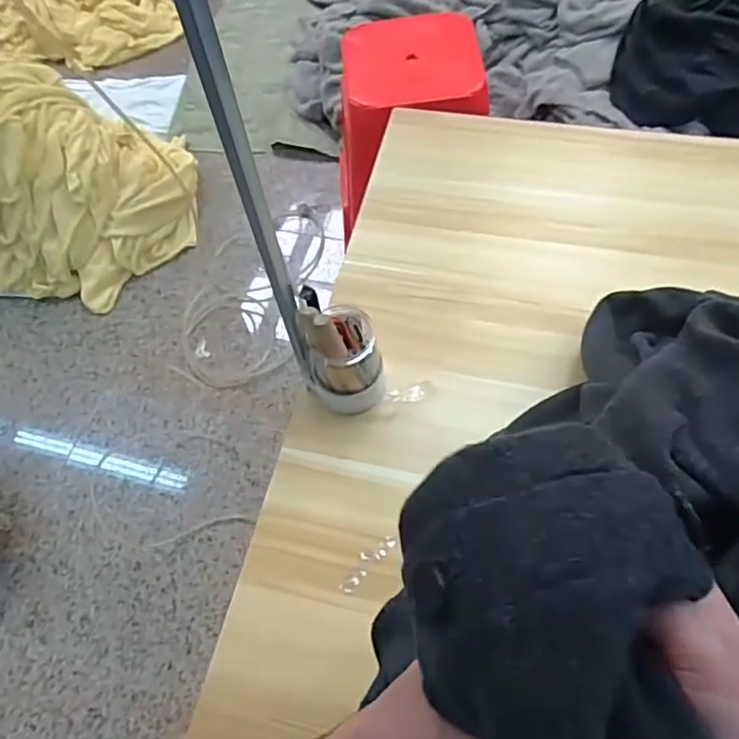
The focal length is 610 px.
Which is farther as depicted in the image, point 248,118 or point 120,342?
point 248,118

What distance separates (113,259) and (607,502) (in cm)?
173.5

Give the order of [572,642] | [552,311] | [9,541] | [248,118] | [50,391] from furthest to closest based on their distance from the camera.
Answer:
[248,118] → [50,391] → [9,541] → [552,311] → [572,642]

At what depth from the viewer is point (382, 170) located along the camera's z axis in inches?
35.61

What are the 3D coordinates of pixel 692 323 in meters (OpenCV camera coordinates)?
(0.305, -0.043, 0.583)

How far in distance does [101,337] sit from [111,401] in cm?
20.7

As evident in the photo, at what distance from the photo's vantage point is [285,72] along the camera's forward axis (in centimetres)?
215.3

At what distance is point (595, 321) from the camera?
2.321 ft

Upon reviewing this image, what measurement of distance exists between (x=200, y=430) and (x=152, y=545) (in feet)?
0.959

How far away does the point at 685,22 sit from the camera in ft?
5.282

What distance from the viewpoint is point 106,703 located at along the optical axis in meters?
1.234

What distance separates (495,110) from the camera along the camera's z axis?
179.4 centimetres

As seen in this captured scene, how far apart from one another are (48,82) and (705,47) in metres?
1.771

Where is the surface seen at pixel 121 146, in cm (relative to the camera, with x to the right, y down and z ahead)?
(-69.9, -62.7, 173.6)

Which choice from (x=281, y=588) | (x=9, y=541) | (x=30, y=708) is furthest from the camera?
(x=9, y=541)

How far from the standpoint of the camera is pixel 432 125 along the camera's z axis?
3.050 ft

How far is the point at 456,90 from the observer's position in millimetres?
1331

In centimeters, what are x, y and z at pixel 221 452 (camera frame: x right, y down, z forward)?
(-36.0, 20.2, 148.6)

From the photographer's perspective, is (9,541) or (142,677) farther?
(9,541)

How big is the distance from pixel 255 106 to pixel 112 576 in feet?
5.242

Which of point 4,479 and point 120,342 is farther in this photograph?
point 120,342

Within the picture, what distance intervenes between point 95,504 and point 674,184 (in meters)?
1.336

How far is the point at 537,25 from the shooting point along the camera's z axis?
181.2cm
